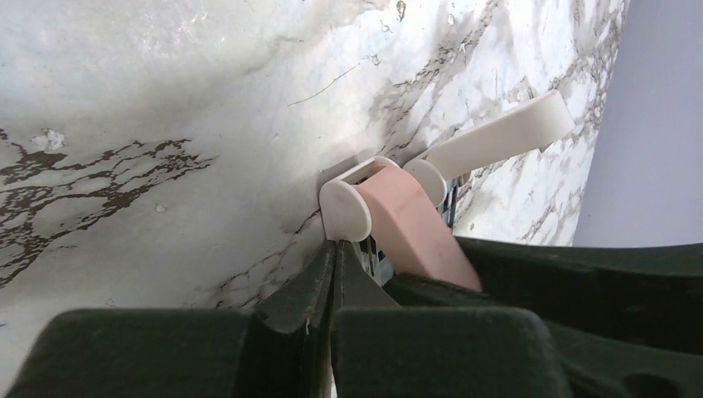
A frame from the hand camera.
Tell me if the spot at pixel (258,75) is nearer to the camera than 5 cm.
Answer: no
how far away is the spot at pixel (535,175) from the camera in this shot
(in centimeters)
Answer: about 34.6 cm
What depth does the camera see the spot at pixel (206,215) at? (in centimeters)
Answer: about 11.2 cm
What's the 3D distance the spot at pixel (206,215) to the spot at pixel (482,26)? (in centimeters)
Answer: about 18.1 cm
